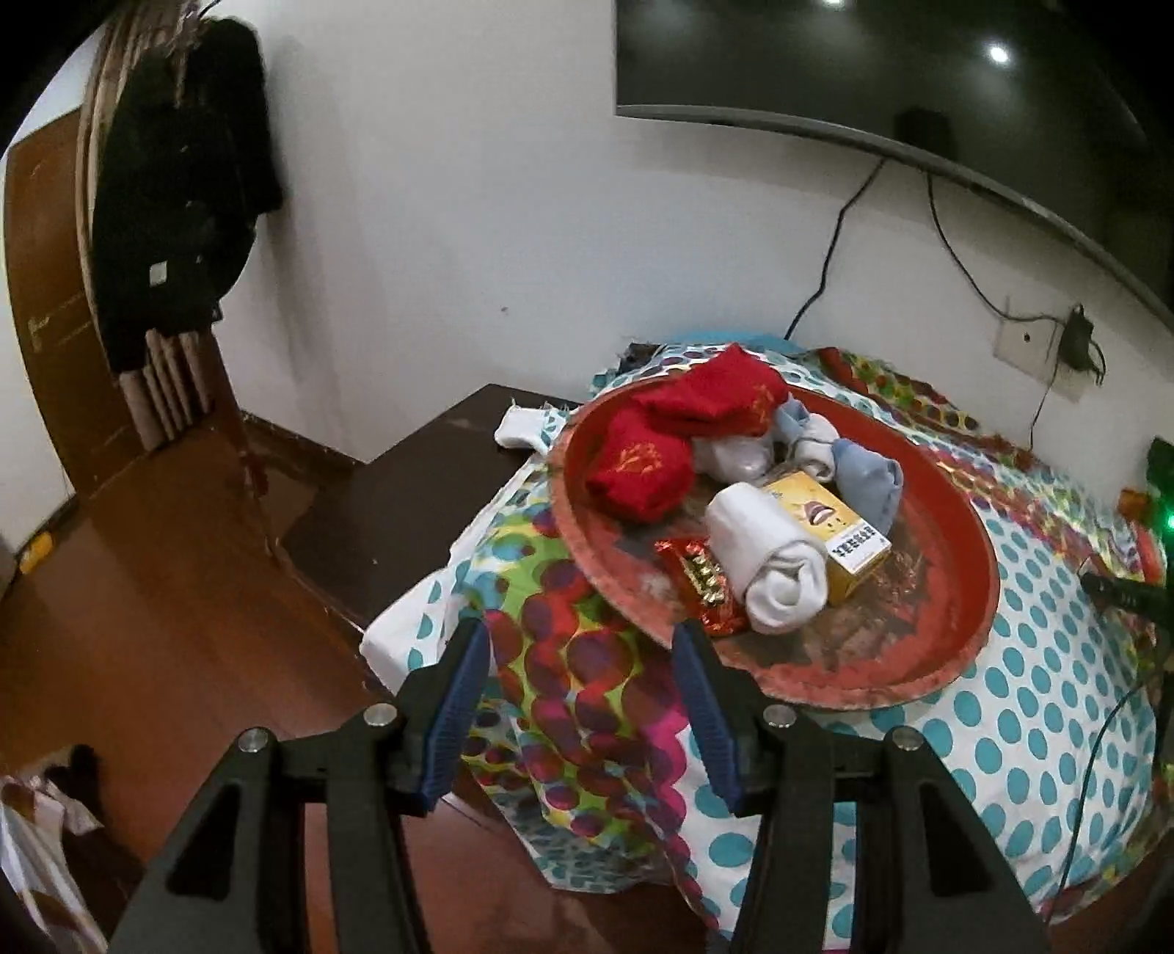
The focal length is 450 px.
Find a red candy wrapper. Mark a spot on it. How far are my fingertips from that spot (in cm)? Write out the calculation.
Where the fingertips would meet: at (578, 624), depth ≈ 13.1 cm
Red candy wrapper: at (698, 577), depth ≈ 22.6 cm
Ahead = object depth - fingertip depth = 22.6 - 13.1 = 9.5 cm
Right of the fingertips ≈ 6.2 cm
Down from the fingertips ≈ 0.2 cm
Total distance = √(ahead² + right² + down²) = √(9.5² + 6.2² + 0.2²) = 11.3 cm
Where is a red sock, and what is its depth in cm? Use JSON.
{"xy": [727, 395], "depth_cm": 26.5}
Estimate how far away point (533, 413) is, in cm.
68.5
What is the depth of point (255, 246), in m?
0.919
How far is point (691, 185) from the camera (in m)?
0.450
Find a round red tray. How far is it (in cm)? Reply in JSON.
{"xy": [915, 624], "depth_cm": 21.7}
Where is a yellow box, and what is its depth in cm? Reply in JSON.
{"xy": [858, 548], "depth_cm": 22.6}
